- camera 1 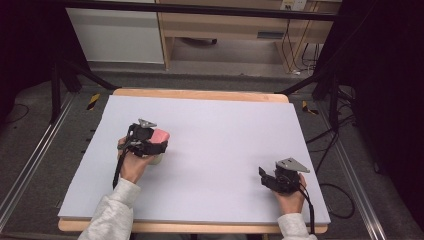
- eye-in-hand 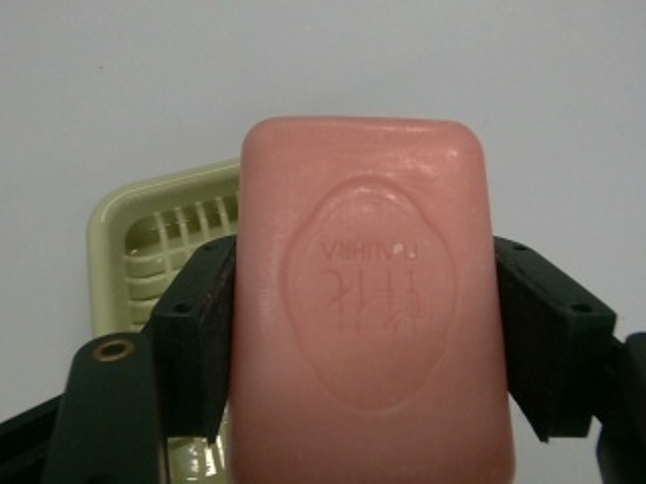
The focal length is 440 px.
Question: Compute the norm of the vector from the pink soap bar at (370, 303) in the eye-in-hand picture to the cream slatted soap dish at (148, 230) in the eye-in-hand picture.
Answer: ~13.2 centimeters

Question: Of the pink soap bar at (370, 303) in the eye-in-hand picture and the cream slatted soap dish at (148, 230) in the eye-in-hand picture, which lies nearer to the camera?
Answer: The pink soap bar is closer to the camera.

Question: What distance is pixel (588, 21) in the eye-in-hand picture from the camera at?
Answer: 26.3 centimeters from the camera.

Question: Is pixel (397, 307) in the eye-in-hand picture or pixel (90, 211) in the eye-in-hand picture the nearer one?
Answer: Pixel (397, 307) in the eye-in-hand picture is closer.

